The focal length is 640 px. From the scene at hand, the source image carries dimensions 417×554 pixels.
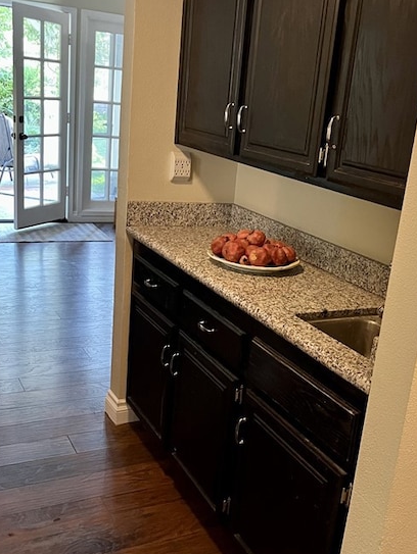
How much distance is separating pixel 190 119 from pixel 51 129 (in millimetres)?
4066

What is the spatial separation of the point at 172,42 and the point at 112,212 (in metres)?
4.38

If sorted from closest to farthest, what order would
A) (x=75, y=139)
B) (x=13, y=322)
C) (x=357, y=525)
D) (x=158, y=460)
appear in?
(x=357, y=525), (x=158, y=460), (x=13, y=322), (x=75, y=139)

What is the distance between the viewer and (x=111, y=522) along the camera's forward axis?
7.66 feet

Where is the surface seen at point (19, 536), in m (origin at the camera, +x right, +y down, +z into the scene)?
(-0.65, 0.90, 2.23)

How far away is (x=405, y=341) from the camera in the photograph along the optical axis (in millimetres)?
1317

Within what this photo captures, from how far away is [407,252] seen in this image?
130cm

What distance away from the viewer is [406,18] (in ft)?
5.37

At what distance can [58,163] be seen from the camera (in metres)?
6.59

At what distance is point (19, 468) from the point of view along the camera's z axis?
103 inches

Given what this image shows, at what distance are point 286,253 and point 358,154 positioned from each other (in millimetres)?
586

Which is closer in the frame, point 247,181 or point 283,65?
point 283,65

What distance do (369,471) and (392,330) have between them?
35 centimetres

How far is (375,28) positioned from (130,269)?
1.53m

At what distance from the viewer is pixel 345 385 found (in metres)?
1.55

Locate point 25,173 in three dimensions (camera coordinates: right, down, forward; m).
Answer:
(-1.72, -0.97, 6.16)

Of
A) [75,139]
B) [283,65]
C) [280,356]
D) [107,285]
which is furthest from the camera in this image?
[75,139]

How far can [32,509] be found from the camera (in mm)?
2372

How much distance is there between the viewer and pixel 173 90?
2.76 m

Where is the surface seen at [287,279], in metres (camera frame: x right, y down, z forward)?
(0.28, 0.01, 2.27)

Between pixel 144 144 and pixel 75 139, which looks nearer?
pixel 144 144

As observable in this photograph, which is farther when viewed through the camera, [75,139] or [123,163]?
[75,139]

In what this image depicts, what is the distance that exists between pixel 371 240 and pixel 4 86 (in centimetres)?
663
